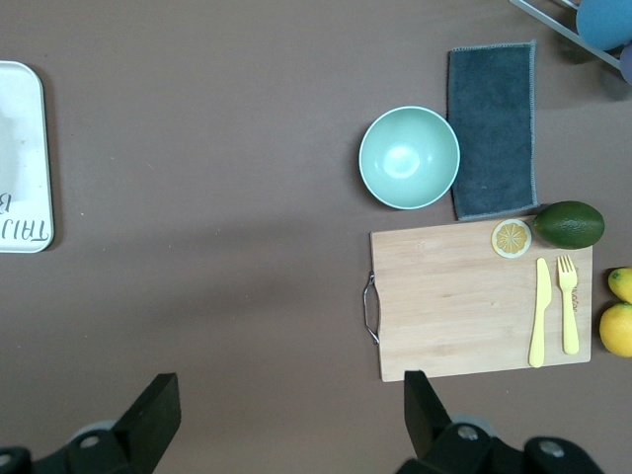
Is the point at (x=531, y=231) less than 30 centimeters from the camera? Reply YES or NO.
NO.
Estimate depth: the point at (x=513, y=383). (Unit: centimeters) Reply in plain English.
Measured from the camera, the point at (x=513, y=383) is 60.0 centimeters away.
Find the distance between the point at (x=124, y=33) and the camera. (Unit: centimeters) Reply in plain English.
The point at (x=124, y=33) appears at a camera distance of 52.1 centimeters.
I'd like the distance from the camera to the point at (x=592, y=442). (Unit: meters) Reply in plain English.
The camera sees the point at (x=592, y=442) at a depth of 0.618 meters.
